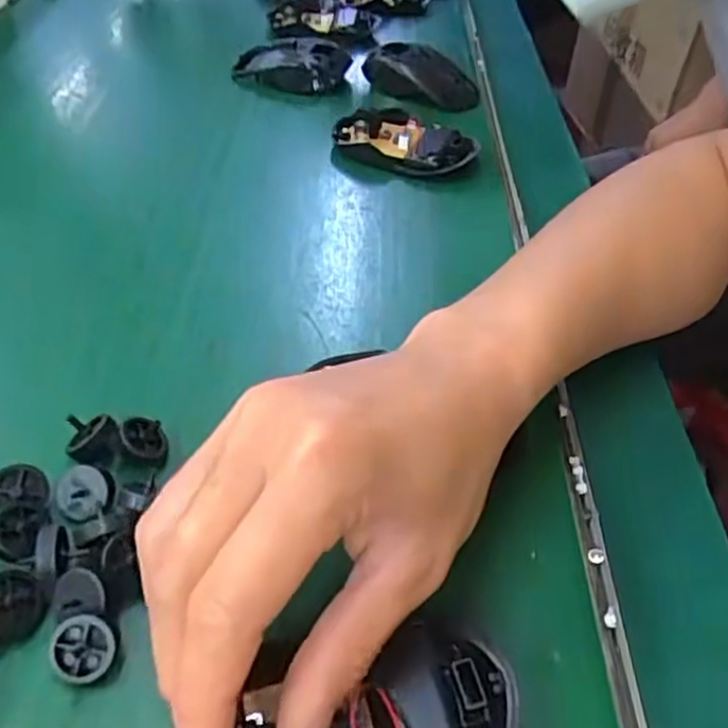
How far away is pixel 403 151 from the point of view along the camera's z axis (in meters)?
0.458

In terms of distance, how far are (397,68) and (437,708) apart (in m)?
0.445

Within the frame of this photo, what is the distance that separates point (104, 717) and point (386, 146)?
13.83 inches

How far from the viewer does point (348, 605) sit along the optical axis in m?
0.206

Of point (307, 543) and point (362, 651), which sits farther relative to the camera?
point (362, 651)

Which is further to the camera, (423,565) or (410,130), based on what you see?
(410,130)

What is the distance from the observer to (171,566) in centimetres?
19.3

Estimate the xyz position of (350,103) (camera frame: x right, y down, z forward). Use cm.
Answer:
(-1.0, -19.5, 53.1)

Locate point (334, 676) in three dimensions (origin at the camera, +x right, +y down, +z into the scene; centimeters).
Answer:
(-0.7, 8.3, 20.2)

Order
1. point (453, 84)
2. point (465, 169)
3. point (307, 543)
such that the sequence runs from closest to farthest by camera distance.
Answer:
point (307, 543) → point (465, 169) → point (453, 84)

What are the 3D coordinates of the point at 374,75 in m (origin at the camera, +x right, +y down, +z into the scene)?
(0.008, -0.219, 0.535)

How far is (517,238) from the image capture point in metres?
0.436

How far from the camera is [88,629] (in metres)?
0.236

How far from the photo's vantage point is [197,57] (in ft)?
2.332

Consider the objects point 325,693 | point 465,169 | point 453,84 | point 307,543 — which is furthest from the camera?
point 453,84

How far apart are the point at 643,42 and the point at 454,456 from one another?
1079mm

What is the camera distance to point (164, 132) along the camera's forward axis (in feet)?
2.460

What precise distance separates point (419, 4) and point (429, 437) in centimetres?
61.4

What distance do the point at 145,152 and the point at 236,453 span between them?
65.0cm

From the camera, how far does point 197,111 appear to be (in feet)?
2.383

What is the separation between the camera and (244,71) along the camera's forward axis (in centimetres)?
54.0

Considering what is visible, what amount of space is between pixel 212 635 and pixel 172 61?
2.231 feet

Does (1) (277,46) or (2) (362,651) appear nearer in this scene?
(2) (362,651)
